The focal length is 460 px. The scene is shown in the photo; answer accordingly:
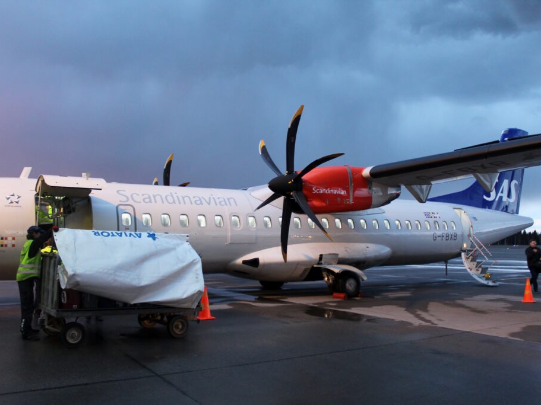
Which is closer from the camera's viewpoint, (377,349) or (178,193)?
(377,349)

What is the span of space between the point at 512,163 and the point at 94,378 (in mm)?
11676

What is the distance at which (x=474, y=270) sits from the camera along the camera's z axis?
1774cm

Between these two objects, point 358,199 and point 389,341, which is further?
point 358,199

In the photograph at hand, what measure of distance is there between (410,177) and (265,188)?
14.6ft

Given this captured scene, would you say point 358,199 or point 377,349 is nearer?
point 377,349

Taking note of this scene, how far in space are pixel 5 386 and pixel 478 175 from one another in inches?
501

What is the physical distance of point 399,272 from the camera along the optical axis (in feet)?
88.3

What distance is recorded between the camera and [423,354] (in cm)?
689

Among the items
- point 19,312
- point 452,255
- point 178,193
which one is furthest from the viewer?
point 452,255

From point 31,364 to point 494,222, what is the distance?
18868 millimetres

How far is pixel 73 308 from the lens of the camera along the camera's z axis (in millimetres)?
7228

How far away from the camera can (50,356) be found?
21.5 feet

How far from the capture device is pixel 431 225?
1779cm

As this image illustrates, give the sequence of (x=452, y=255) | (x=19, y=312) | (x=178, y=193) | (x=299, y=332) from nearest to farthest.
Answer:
1. (x=299, y=332)
2. (x=19, y=312)
3. (x=178, y=193)
4. (x=452, y=255)

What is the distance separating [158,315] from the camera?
836cm

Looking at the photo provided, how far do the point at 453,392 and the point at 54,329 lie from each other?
6.15 m

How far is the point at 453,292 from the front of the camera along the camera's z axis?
15.8 m

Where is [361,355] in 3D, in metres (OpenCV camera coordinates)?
(1.33, 2.23, 6.75)

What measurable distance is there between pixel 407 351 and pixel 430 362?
62 cm

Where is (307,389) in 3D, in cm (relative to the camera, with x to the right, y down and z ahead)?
(41, 210, 518)

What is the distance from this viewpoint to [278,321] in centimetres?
952

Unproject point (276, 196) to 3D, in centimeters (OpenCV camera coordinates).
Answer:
(17, -17, 1338)
